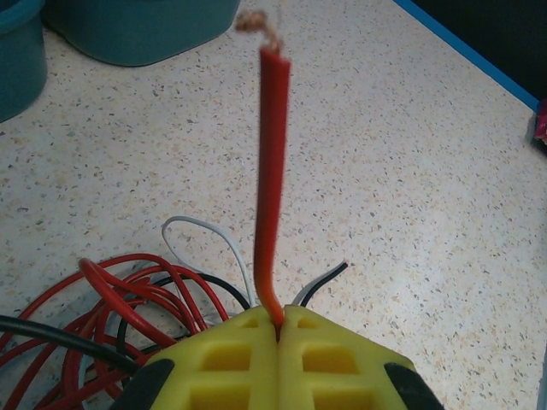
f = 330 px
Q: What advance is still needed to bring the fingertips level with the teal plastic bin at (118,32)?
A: Approximately 15.6cm.
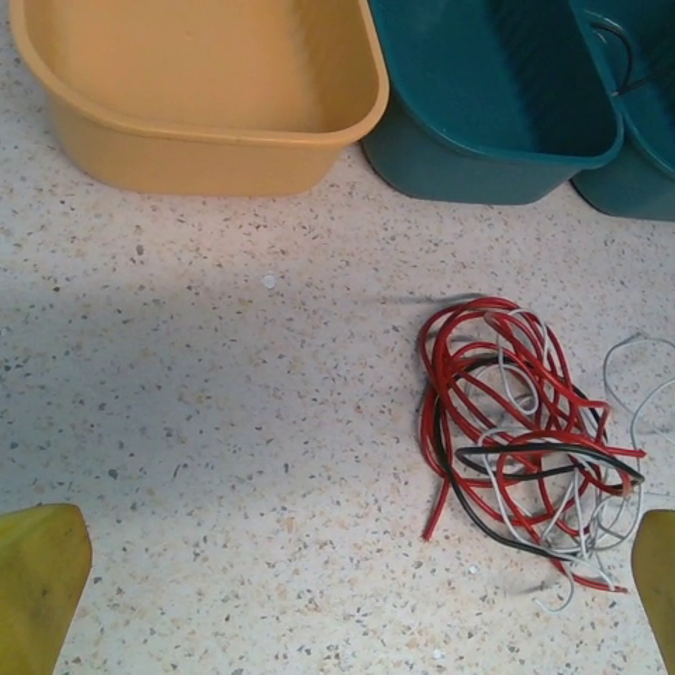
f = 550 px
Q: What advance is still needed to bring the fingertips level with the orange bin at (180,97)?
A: Approximately 25.7cm.
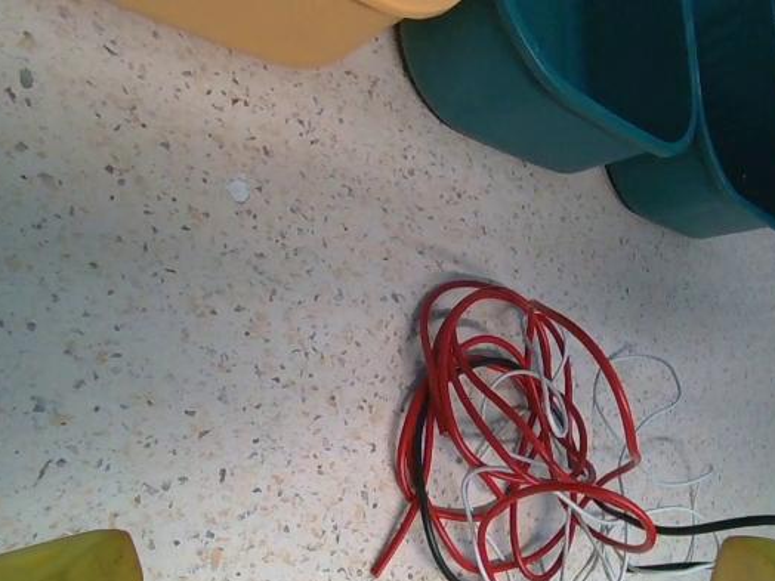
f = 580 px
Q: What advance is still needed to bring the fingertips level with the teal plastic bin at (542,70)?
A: Approximately 16.5cm.
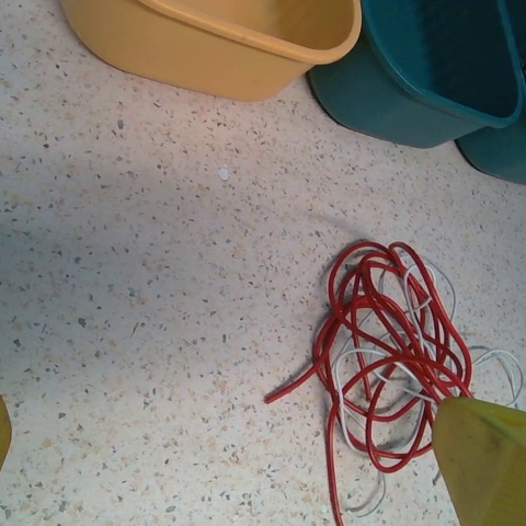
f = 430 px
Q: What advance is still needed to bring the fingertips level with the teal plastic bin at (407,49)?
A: Approximately 34.8cm.
